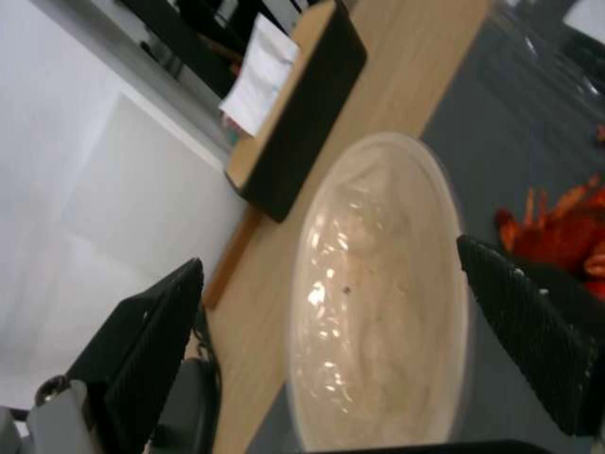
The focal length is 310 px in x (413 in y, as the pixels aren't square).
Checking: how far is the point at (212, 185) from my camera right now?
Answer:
roughly 50.4 centimetres
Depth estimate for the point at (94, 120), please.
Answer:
roughly 41.0 centimetres
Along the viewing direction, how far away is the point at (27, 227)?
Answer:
roughly 41.8 centimetres
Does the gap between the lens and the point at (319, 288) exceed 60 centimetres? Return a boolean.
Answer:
false
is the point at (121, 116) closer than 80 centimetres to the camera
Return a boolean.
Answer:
true
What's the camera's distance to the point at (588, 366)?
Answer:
roughly 6.5 centimetres
